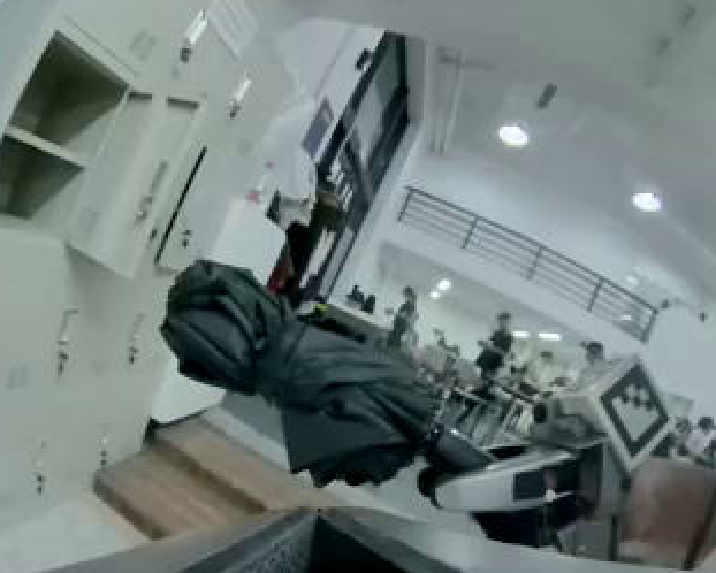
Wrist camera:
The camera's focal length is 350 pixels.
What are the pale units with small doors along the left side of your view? Lockers
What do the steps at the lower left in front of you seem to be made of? Wood, or something wood-like
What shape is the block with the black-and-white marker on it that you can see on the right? It is shaped like a cube.
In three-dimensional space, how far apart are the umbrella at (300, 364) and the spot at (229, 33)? I get 1.14 m.
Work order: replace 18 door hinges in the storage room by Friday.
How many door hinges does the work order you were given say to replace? 18 hinges
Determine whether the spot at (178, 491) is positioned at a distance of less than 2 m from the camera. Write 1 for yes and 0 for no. 1
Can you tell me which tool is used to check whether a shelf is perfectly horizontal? A spirit level
